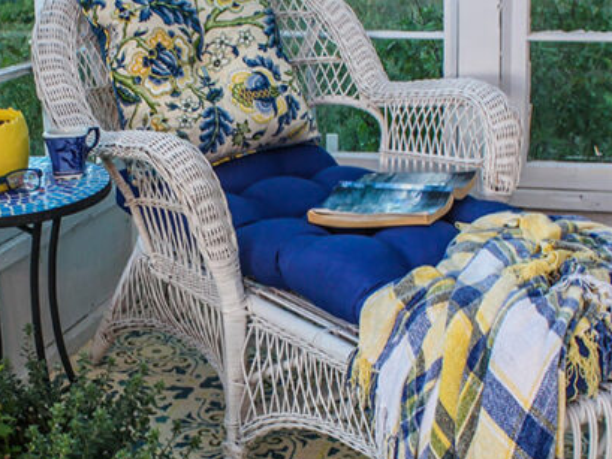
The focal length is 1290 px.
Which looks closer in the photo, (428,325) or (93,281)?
(428,325)

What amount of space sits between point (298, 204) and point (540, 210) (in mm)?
944

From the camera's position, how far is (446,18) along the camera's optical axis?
3481 mm

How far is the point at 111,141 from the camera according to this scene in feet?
8.56

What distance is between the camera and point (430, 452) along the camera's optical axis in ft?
6.93

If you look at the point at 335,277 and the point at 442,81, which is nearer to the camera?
the point at 335,277

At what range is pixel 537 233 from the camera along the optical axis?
240cm

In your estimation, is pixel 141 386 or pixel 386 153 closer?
pixel 141 386

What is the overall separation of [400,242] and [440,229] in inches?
4.1

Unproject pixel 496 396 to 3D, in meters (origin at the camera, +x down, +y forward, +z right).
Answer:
(0.26, 2.06, 0.30)

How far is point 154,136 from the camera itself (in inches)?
102

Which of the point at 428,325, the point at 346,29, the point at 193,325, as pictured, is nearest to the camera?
the point at 428,325

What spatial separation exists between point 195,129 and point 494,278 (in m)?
0.95

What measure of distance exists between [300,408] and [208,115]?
758 millimetres

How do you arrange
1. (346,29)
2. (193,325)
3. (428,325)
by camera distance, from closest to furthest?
(428,325), (193,325), (346,29)

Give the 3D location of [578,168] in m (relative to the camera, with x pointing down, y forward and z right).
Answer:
(-0.16, 3.47, 0.71)

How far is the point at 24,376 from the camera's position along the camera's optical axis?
10.2ft

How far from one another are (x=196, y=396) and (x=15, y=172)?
884 millimetres

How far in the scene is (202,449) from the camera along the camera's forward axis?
2.81 m

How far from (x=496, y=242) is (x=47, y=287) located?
4.37 ft

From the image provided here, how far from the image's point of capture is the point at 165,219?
2.71 metres

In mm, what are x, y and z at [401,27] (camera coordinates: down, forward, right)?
(-549, 3560, 257)

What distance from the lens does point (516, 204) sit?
3.52 m
